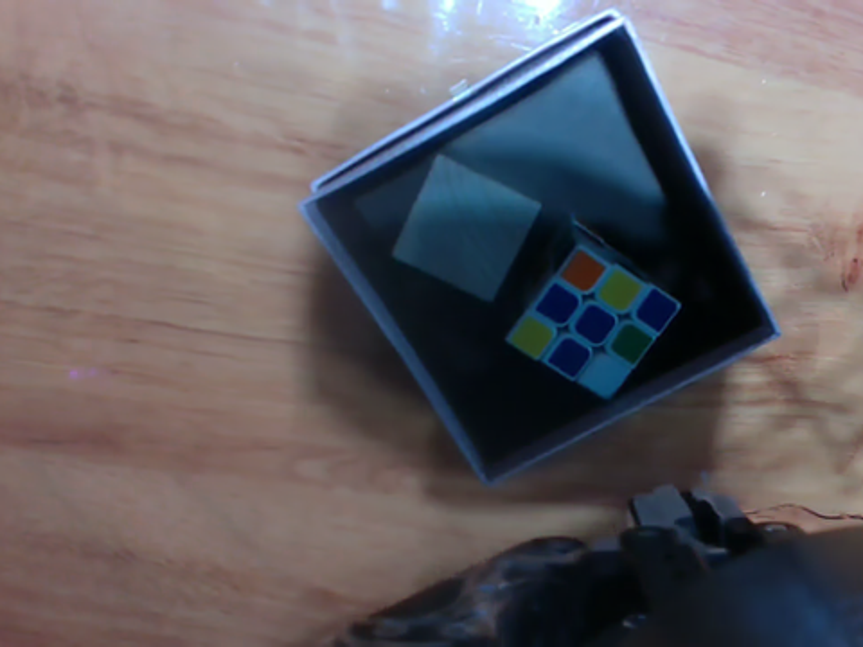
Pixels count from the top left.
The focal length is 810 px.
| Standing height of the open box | 7 centimeters |
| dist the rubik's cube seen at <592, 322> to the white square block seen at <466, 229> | 7 centimeters |
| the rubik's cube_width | 5 centimeters |
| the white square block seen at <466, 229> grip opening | 5 centimeters |
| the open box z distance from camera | 40 centimeters |
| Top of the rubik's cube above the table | 7 centimeters |
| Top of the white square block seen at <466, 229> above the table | 6 centimeters |
